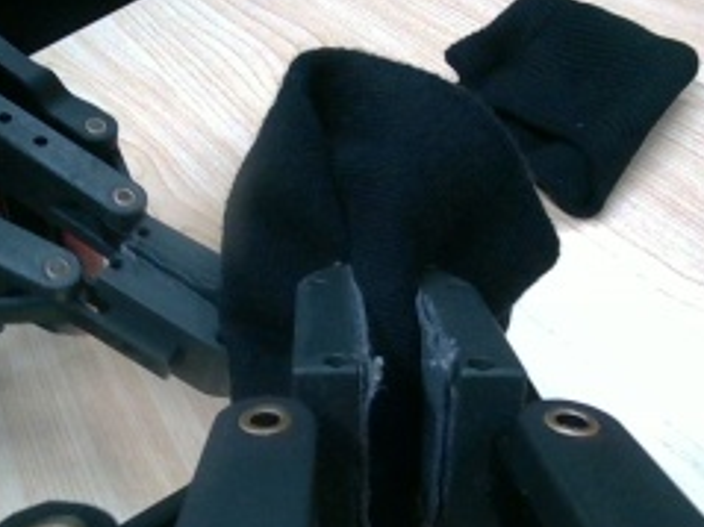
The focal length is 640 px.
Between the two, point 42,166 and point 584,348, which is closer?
point 42,166

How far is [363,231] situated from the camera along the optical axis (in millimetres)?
96

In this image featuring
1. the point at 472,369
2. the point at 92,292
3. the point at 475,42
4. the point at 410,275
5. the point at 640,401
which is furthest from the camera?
the point at 475,42

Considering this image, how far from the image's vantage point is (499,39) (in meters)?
0.293

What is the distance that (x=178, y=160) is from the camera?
325 millimetres

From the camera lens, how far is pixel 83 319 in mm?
130

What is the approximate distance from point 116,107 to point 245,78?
0.079 metres

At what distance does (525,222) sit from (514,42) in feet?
0.710

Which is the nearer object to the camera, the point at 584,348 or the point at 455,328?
the point at 455,328

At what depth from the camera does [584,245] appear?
0.240 metres

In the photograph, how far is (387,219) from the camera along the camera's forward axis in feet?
0.313

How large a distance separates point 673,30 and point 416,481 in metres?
0.302

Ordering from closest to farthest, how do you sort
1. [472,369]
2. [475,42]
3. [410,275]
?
1. [472,369]
2. [410,275]
3. [475,42]

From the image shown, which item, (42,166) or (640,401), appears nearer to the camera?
(42,166)

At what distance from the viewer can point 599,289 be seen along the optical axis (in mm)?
226

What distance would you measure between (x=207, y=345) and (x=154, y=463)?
0.105m

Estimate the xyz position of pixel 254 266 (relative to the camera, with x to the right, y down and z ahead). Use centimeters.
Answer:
(-1.5, 0.1, 10.1)

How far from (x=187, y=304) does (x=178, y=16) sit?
1.177 feet

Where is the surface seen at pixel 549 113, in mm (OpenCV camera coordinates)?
(77, -59, 260)

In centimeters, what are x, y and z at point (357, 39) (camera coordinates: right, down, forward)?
(0.3, -12.5, 36.6)

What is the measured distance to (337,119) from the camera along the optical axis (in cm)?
9.5

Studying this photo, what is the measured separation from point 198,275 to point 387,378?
0.067 meters

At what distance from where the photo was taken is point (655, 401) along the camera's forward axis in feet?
0.644
